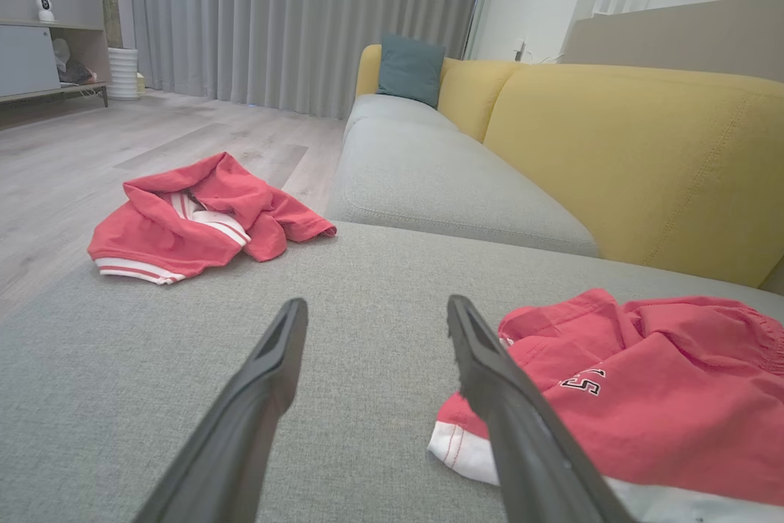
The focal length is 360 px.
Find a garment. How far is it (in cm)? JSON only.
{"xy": [202, 211], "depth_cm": 38.2}
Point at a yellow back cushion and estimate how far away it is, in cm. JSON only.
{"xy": [686, 158], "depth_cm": 60.6}
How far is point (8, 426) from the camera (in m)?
0.19
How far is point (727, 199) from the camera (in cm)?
59.0
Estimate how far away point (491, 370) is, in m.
0.08
